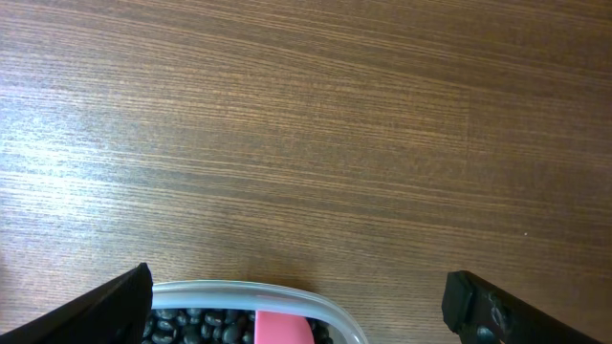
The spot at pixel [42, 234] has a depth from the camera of 22.9 cm.
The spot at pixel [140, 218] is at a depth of 23.5 cm.
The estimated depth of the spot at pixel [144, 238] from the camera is 23.4 cm.
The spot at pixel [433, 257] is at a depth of 24.6 cm.
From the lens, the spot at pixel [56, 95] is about 23.7 cm away.
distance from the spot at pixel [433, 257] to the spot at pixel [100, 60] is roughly 30.5 cm
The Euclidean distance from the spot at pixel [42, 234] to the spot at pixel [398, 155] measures 27.9 cm.
